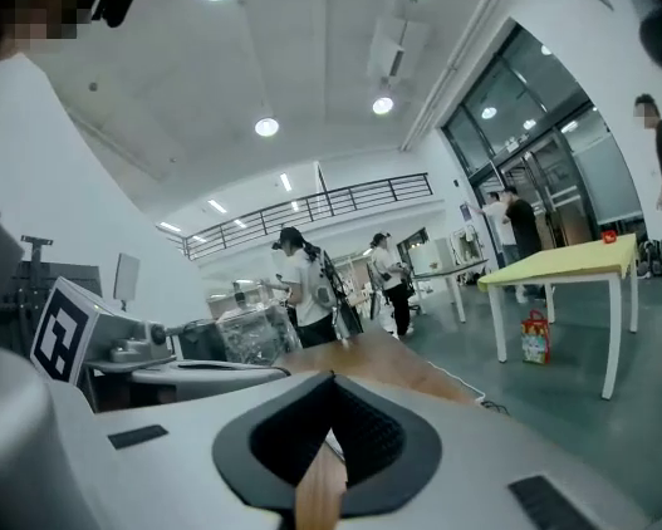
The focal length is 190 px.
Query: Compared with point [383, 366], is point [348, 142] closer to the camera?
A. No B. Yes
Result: A.
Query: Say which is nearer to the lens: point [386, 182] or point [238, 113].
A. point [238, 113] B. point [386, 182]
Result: A.
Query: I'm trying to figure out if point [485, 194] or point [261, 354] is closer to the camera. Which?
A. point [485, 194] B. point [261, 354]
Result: B.
